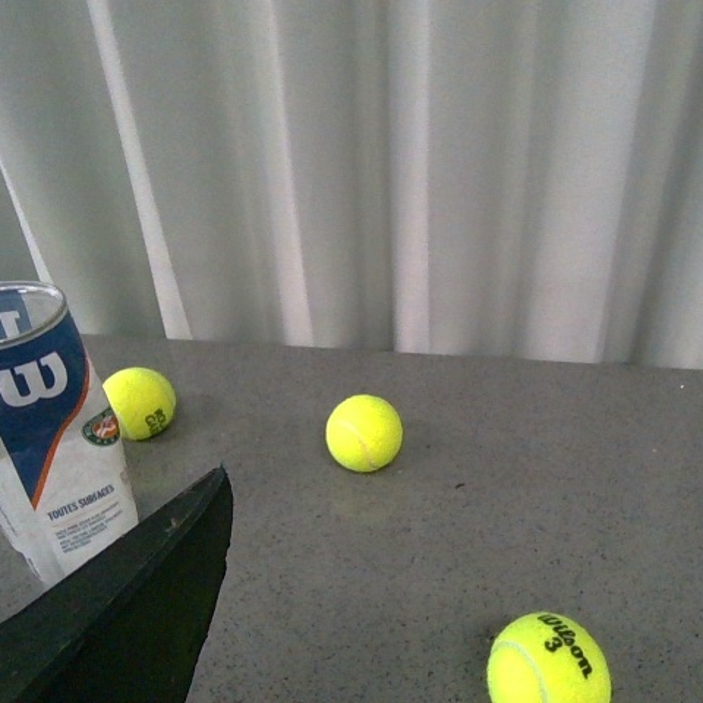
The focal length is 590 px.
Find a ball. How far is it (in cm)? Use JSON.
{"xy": [545, 659], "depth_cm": 30.6}
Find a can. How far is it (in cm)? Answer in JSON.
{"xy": [34, 423], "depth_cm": 31.3}
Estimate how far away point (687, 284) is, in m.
0.66
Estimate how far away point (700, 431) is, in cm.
58.7
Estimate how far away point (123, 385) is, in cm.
53.3
